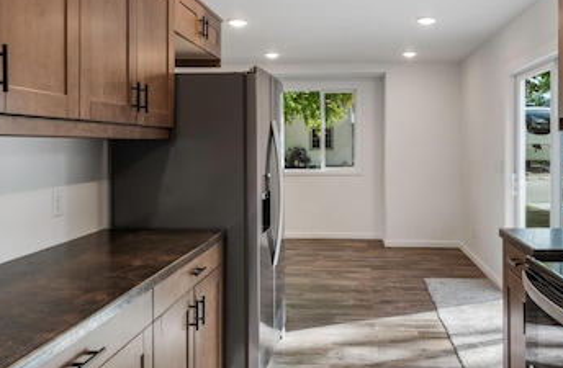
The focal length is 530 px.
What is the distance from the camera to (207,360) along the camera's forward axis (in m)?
2.69

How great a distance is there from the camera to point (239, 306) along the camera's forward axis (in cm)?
295

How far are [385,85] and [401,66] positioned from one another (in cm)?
33

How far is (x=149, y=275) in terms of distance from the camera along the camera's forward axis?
1.98m

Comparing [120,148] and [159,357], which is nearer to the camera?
[159,357]

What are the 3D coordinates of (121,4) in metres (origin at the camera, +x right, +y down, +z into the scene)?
(-0.68, -0.78, 2.34)

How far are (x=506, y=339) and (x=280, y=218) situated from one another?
1.54 meters

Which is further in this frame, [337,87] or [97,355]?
[337,87]

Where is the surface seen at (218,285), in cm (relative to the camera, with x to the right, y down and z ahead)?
(-31, 52, 287)

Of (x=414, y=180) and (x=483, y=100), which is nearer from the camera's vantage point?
(x=483, y=100)

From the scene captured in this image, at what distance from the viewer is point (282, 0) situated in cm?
377

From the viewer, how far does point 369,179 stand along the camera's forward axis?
285 inches

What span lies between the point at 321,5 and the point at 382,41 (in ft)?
5.03

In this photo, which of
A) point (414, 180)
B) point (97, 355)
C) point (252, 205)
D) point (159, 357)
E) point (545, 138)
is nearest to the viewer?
point (97, 355)

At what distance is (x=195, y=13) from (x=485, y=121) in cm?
331

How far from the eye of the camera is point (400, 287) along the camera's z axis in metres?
4.97

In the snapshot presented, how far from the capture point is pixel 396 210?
22.1 feet

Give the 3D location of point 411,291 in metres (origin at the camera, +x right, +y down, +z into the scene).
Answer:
(1.19, 0.97, 4.81)

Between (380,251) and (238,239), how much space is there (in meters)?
3.92

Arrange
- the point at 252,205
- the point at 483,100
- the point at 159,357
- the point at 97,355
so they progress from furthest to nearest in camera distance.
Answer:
the point at 483,100, the point at 252,205, the point at 159,357, the point at 97,355

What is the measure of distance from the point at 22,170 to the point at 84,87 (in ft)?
1.68

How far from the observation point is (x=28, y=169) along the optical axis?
7.71 ft

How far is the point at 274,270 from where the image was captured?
10.9 ft
